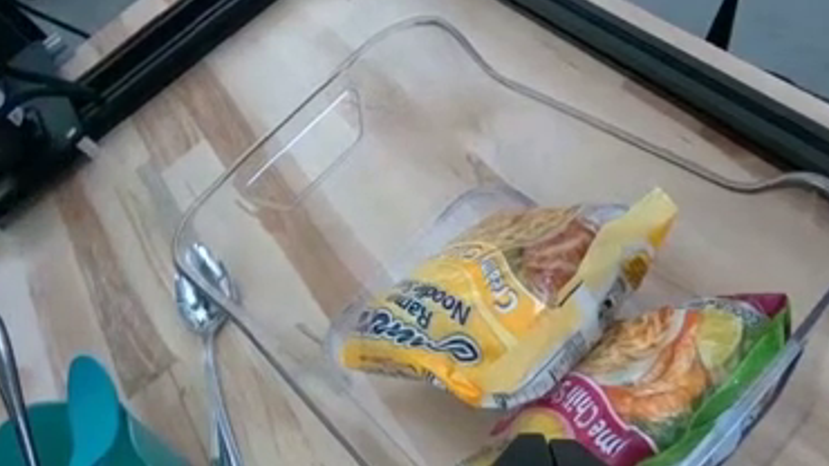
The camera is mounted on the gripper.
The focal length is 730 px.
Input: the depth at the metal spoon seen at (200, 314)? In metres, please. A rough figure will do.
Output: 0.45 metres
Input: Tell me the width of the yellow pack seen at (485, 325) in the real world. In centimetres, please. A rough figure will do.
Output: 12 centimetres
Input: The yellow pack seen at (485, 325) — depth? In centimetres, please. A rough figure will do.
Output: 27 centimetres
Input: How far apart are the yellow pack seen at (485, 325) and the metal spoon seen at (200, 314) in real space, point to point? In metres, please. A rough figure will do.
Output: 0.24 metres
